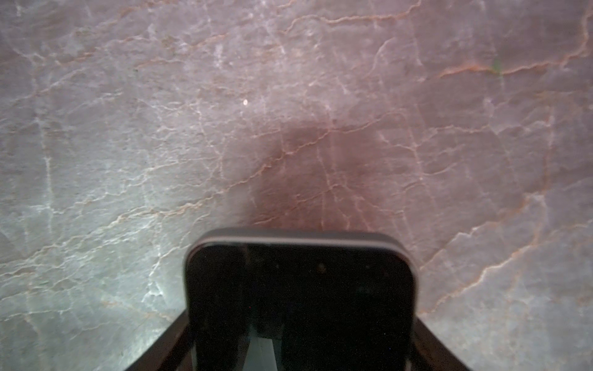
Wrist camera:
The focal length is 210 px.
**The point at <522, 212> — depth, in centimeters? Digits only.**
10.6

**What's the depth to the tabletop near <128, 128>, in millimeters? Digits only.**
97

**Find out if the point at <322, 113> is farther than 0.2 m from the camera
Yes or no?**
no

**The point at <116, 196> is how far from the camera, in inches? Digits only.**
3.8

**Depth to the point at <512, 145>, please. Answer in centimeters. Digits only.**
10.6

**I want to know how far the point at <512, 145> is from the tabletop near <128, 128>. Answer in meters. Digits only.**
0.189

